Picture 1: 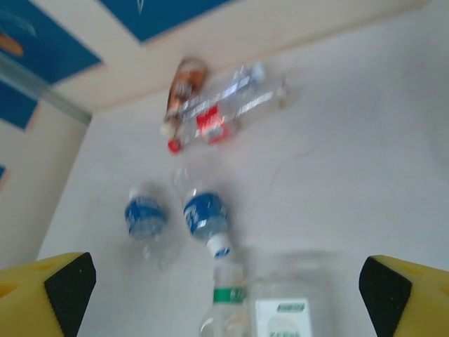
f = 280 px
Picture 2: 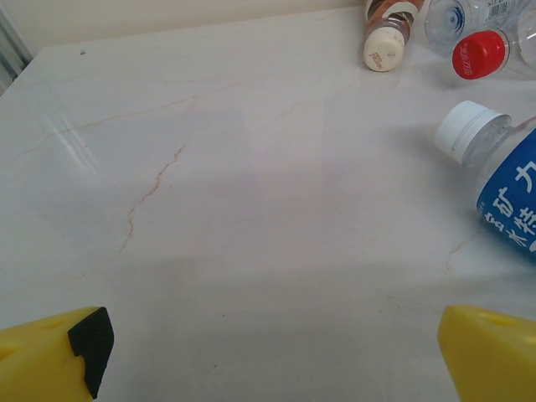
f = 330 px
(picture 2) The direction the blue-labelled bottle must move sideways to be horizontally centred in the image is left.
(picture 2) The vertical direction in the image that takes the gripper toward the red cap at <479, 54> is up.
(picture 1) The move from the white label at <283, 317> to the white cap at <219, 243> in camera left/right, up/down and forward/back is 6.9 cm to the left, 5.5 cm up and 8.8 cm forward.
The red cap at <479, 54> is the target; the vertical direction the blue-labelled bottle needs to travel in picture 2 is up.
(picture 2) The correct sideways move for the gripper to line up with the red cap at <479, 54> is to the right.
